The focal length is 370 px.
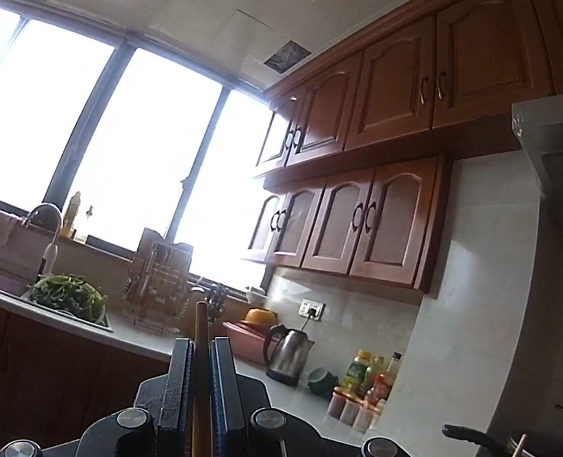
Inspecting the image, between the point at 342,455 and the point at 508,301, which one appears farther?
the point at 508,301

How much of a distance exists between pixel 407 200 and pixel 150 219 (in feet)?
4.45

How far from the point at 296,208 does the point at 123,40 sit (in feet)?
4.58

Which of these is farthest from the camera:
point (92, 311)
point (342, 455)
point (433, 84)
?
point (92, 311)

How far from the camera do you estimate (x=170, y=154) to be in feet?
6.53

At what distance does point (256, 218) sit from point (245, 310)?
0.51 meters

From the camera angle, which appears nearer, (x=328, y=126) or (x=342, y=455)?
(x=342, y=455)

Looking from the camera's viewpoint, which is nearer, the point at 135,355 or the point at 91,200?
the point at 135,355

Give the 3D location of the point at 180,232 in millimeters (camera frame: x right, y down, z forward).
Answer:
(-563, 23, 1992)

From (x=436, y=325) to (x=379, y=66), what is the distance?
968mm

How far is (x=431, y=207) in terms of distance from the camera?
104.2cm

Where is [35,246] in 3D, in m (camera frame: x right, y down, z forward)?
(-1.100, 0.068, 1.385)

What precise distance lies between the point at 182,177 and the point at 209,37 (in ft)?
2.69

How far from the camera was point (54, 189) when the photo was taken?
5.338 ft

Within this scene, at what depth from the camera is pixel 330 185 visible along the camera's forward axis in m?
1.54

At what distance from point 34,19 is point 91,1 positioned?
379 millimetres

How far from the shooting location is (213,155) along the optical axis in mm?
2126

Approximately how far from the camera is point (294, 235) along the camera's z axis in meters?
1.64

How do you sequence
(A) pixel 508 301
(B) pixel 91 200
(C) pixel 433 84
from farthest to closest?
(B) pixel 91 200 > (C) pixel 433 84 > (A) pixel 508 301

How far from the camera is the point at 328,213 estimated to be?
4.907 ft

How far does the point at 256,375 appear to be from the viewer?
139.2 cm

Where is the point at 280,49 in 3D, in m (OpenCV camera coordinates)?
(0.036, -0.925, 1.752)

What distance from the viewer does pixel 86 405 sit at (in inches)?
40.41
